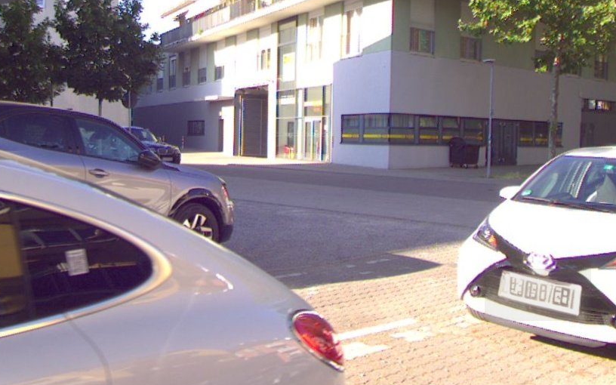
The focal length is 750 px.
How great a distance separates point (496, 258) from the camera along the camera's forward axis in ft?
19.6

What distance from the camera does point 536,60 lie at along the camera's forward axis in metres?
43.1

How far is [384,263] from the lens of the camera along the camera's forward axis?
8722 millimetres

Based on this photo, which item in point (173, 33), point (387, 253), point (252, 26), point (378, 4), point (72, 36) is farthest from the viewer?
point (173, 33)

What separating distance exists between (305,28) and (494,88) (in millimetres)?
10276

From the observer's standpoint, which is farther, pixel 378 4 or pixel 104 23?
pixel 378 4

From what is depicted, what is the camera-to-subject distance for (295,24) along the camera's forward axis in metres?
44.5

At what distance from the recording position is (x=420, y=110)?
35604 millimetres

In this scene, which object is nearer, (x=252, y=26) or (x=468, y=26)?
(x=468, y=26)

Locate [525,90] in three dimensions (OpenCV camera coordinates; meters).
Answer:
(11.53, -5.32, 42.43)

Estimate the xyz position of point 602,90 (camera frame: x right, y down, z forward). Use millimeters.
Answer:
(17906, -6160, 49340)

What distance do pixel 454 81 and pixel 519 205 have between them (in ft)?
105

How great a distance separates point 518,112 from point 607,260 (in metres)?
37.8

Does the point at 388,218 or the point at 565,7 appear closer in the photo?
the point at 388,218

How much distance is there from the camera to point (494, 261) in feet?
19.8

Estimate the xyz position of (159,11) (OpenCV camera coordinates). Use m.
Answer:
(-12.15, -14.22, 59.64)

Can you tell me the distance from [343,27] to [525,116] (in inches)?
463

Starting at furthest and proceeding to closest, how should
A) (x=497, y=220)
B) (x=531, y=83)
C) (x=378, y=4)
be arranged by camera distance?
(x=531, y=83)
(x=378, y=4)
(x=497, y=220)

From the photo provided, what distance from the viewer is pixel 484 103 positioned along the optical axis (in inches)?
1555

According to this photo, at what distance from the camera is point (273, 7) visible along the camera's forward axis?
4060 cm

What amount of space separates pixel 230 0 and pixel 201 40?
914 cm

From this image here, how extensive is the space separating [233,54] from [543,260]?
46.1m

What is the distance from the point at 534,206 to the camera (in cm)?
619
